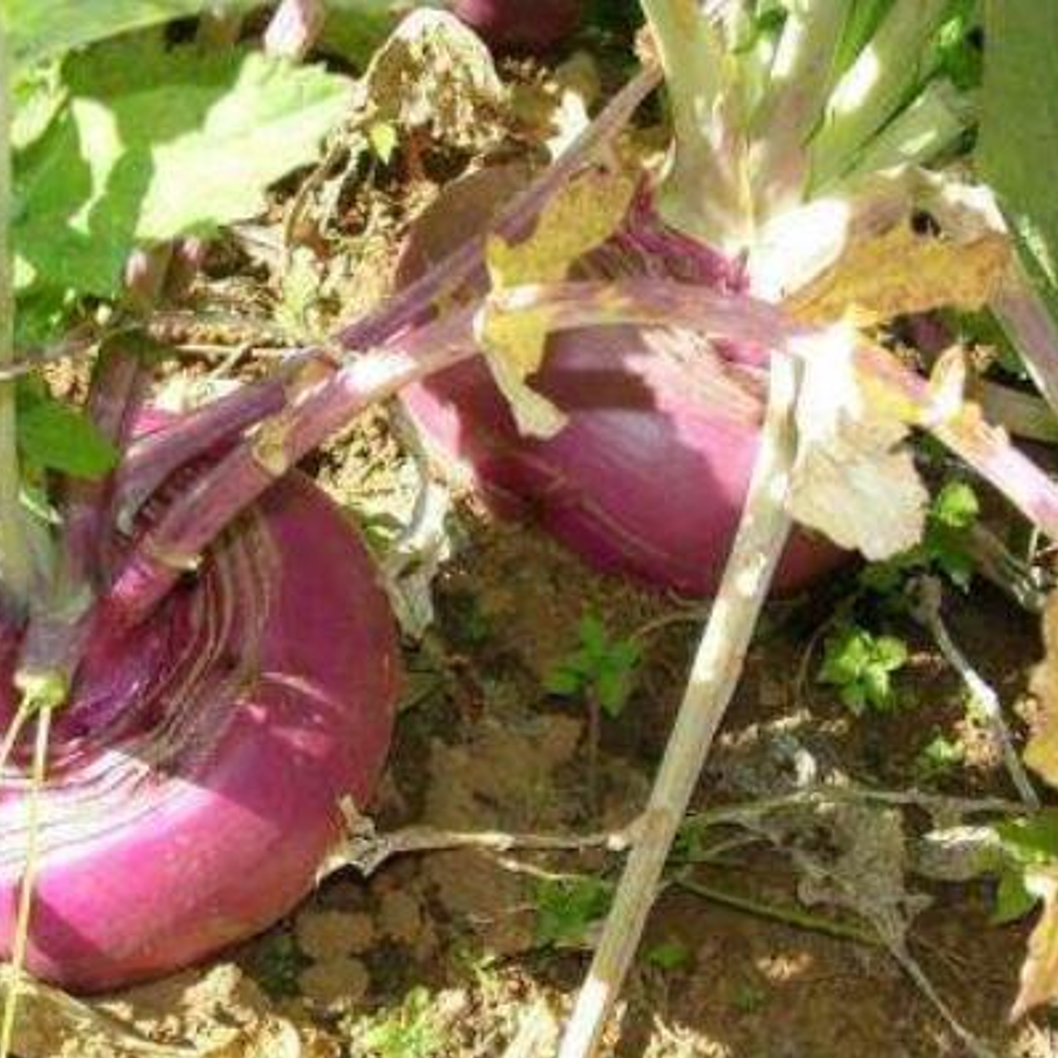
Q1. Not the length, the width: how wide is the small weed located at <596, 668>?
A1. 2.7 cm

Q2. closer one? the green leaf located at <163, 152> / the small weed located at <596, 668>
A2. the green leaf

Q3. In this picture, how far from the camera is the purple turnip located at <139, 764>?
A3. 79.7 cm

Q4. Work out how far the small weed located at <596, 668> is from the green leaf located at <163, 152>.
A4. 28.1 cm

